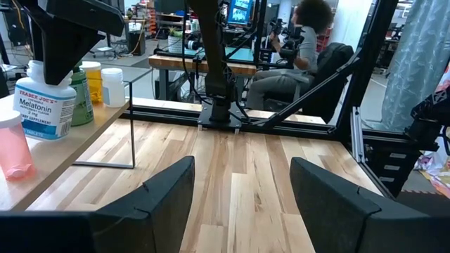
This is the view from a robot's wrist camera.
**Question:** is the white medicine bottle near (43, 105) left of the jaws
**Answer:** Yes.

**Question:** gripper pushed 220 mm where it points... still short of the white medicine bottle near (43, 105)?
**Answer:** No.

